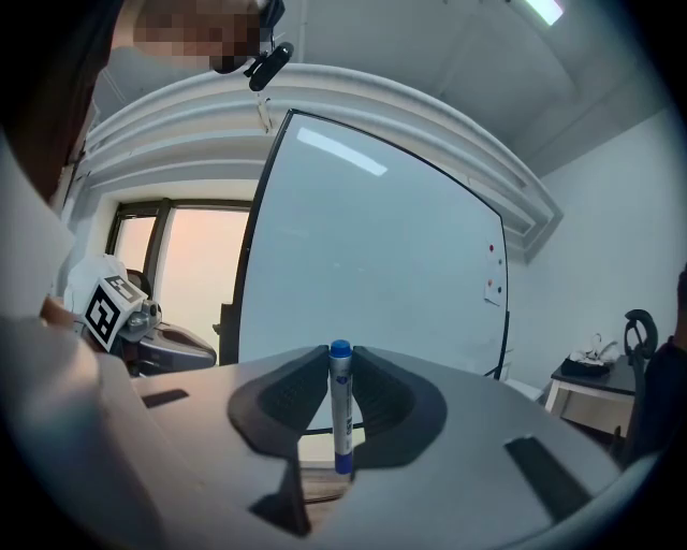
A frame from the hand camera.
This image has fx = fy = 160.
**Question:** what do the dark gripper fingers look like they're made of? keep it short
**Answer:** black plastic or rubber

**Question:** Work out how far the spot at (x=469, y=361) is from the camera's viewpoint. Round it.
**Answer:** About 53 centimeters.

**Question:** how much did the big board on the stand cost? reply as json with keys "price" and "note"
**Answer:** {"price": null, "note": "can't tell the price from the photo"}

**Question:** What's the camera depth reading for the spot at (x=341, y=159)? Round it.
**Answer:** About 41 centimeters.

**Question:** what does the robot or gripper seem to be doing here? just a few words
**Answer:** holding a marker near a whiteboard

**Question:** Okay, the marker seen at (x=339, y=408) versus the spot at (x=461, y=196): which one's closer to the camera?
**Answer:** The marker seen at (x=339, y=408).

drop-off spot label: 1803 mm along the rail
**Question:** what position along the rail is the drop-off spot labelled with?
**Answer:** the drop-off spot is labelled 1803 mm along the rail.

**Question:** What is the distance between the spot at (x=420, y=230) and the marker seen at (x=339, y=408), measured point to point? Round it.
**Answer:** About 50 centimeters.

